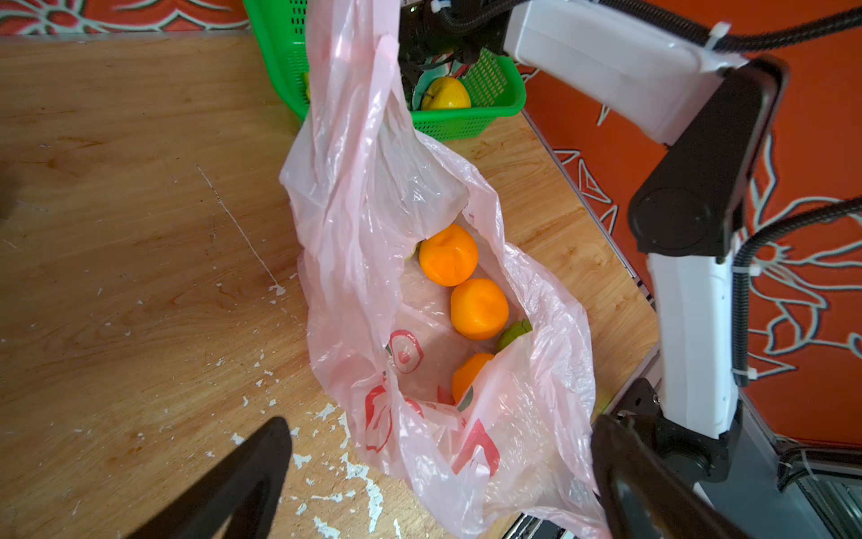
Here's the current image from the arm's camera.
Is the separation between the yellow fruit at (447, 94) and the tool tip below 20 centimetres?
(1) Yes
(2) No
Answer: (2) No
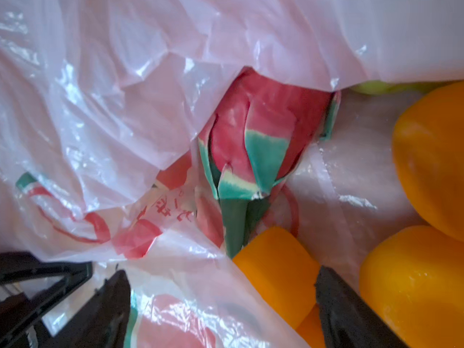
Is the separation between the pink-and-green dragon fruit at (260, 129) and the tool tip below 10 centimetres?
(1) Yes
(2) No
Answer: (1) Yes
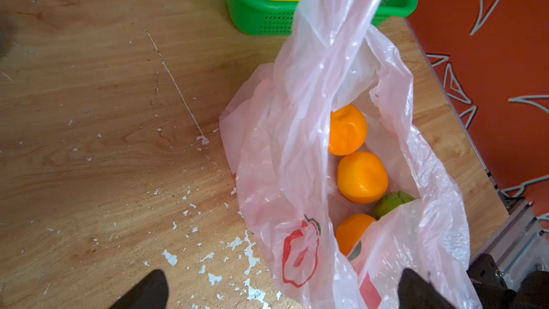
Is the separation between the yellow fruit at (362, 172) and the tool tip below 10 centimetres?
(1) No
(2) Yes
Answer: (1) No
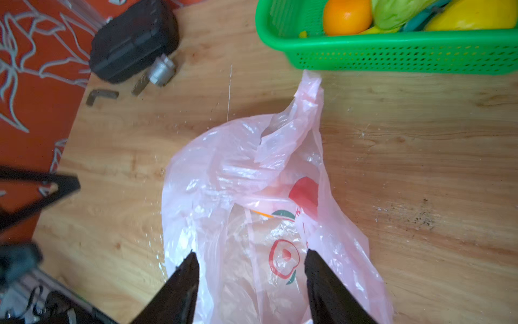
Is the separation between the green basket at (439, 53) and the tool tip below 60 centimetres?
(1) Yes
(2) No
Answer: (1) Yes
